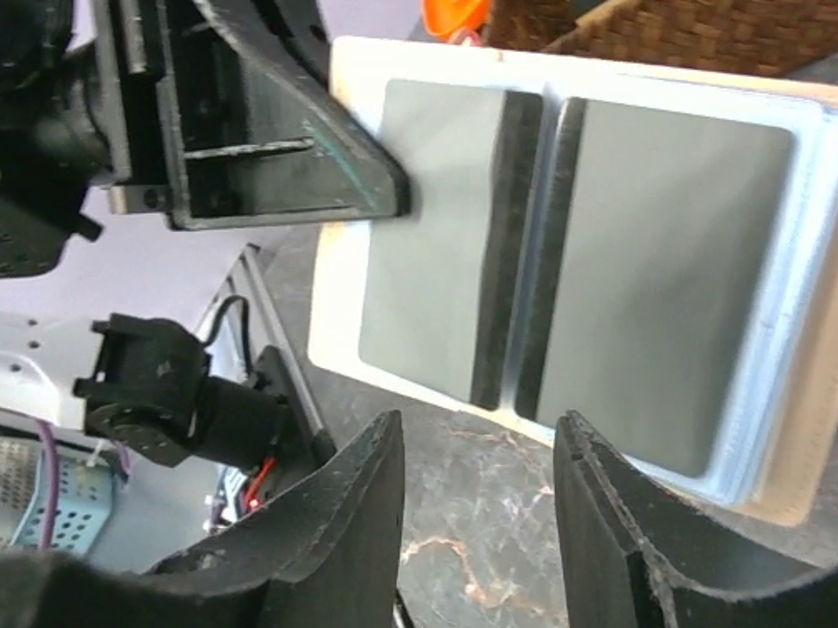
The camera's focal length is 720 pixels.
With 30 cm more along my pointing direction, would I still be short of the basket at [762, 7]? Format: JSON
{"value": false}

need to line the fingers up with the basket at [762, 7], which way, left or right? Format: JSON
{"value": "right"}

